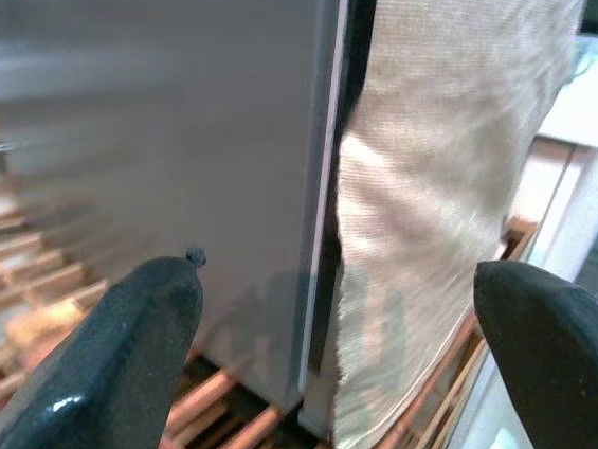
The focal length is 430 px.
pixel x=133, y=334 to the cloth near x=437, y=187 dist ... 0.183 m
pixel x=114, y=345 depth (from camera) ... 0.063 m
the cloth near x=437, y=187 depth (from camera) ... 0.218 m
